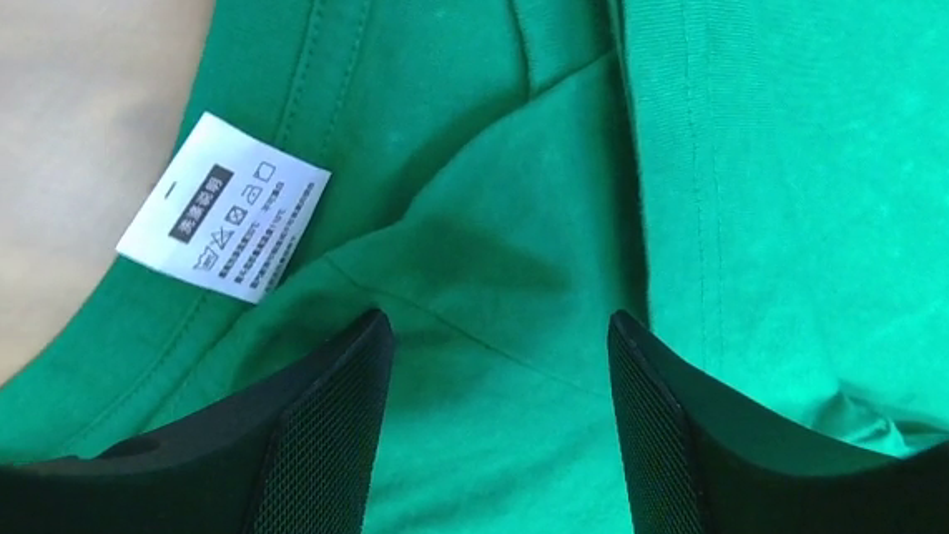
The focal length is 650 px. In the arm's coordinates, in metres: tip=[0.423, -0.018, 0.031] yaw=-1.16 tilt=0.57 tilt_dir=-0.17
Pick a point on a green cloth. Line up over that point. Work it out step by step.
Green cloth: at (715, 87)
Spot straight below the gripper: (491, 320)
Error right in the picture ≈ 0.056 m
Error up in the picture ≈ 0.050 m
Picture right, in the arm's axes = (cos(yaw), sin(yaw)) = (cos(-1.16), sin(-1.16)) = (0.399, -0.917)
Picture up, in the arm's axes = (-sin(yaw), cos(yaw)) = (0.917, 0.399)
Move = error right × picture right + error up × picture up = 0.056 × (0.399, -0.917) + 0.050 × (0.917, 0.399) = (0.068, -0.031) m
Target = tip + move = (0.423, -0.018) + (0.068, -0.031) = (0.491, -0.049) m
Length of the move = √(0.068² + (-0.031)²) = 0.075 m
Lined up already (within 0.02 m)? 0.075 ≥ 0.02, so no
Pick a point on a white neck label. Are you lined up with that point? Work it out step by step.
White neck label: at (221, 223)
Spot straight below the gripper: (491, 320)
Error right in the picture ≈ -0.052 m
Error up in the picture ≈ 0.030 m
Picture right, in the arm's axes = (cos(yaw), sin(yaw)) = (cos(-1.16), sin(-1.16)) = (0.399, -0.917)
Picture up, in the arm's axes = (-sin(yaw), cos(yaw)) = (0.917, 0.399)
Move = error right × picture right + error up × picture up = -0.052 × (0.399, -0.917) + 0.030 × (0.917, 0.399) = (0.007, 0.060) m
Target = tip + move = (0.423, -0.018) + (0.007, 0.060) = (0.430, 0.042) m
Length of the move = √(0.007² + 0.060²) = 0.060 m
Lined up (within 0.02 m)? 0.060 ≥ 0.02, so no
